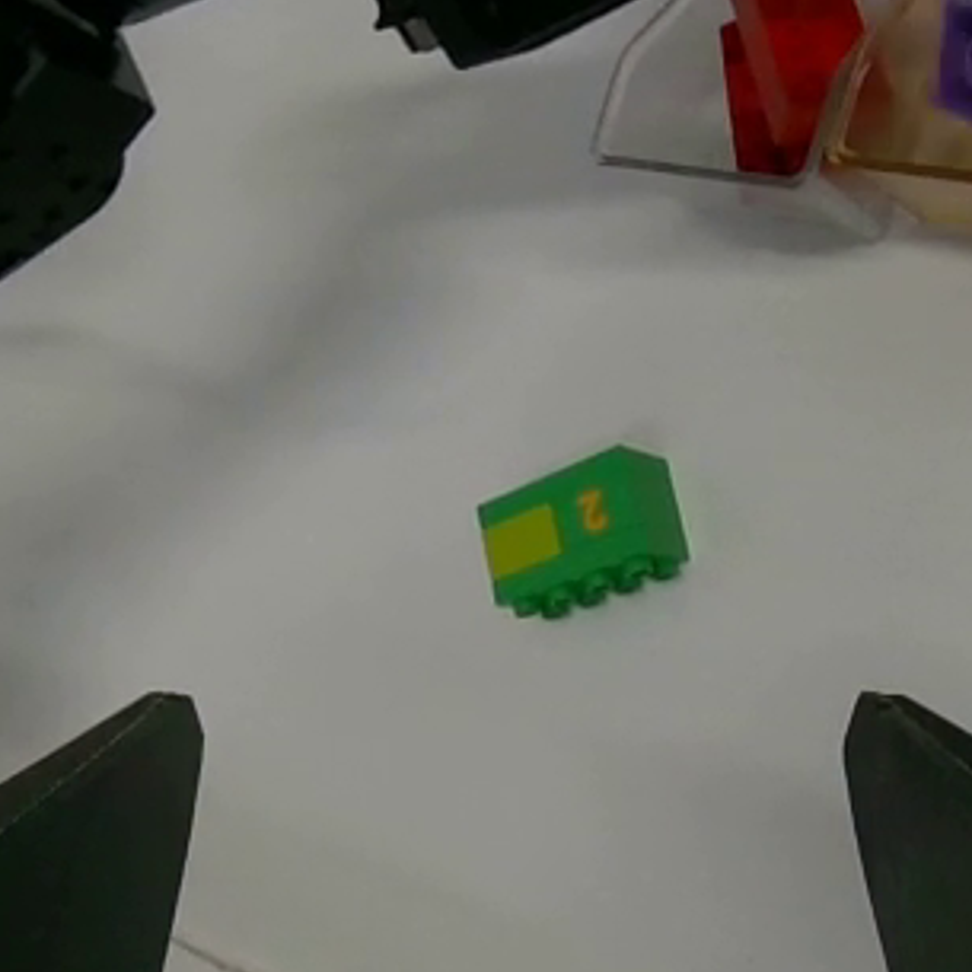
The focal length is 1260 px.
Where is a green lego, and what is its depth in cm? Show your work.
Location: (594, 530)
Edges: (491, 567), (678, 501)
Apparent span = √((678 - 491)² + (567 - 501)²) = 198 px
Real span ≈ 6.9 cm
Distance from the camera = focal length · real span / apparent span = 1260 · 6.9 / 198 = 43.9 cm
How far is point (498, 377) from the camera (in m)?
0.495
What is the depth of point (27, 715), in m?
0.664
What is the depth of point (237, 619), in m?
0.572
